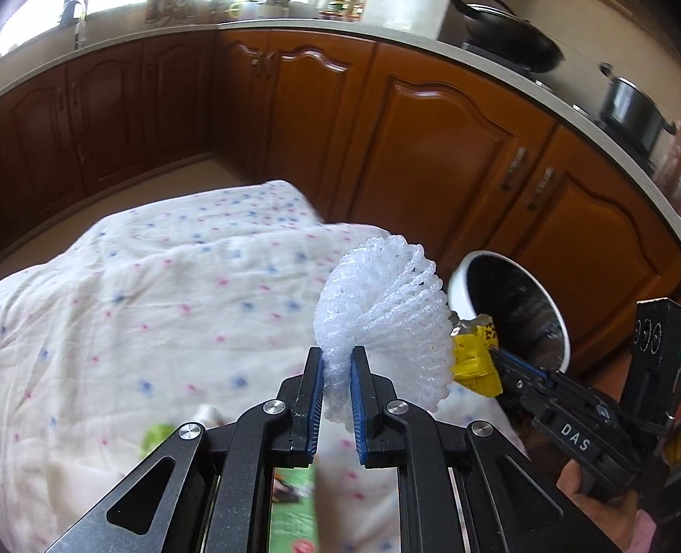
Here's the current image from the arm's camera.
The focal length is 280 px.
What is the distance between the camera and the dotted cloth near (136, 280)? In inches, please. Number only.
=> 8.8
Which sits in front relative to the camera, the surface at (417, 153) or the surface at (239, 53)?
=> surface at (417, 153)
How much distance lies between the surface at (273, 246) and the dotted cloth near (136, 280), point to point? In inches, please. Number only.
=> 6.1
Which has the larger depth value, the surface at (273, 246) or the surface at (245, 309)?
=> surface at (273, 246)
Which of these two is further from the camera: the surface at (230, 280), the surface at (484, 238)?
=> surface at (484, 238)
Tell me the distance between the camera and the surface at (350, 154). In inches, please. Number only.
=> 28.7
